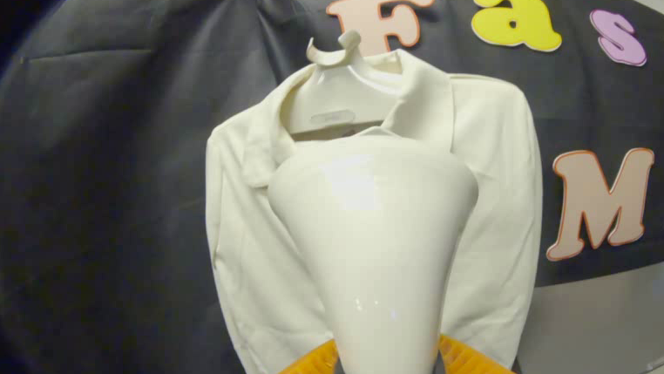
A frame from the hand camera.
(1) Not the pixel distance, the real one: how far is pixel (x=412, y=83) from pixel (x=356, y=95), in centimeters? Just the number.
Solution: 5.8
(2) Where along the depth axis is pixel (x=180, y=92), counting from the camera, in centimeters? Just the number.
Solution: 51.1
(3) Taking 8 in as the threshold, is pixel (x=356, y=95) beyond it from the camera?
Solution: Yes.
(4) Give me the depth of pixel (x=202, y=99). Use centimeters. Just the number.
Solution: 54.9
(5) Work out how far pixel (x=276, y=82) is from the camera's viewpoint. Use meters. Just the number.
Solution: 0.686
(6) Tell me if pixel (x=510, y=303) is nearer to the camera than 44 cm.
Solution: Yes.
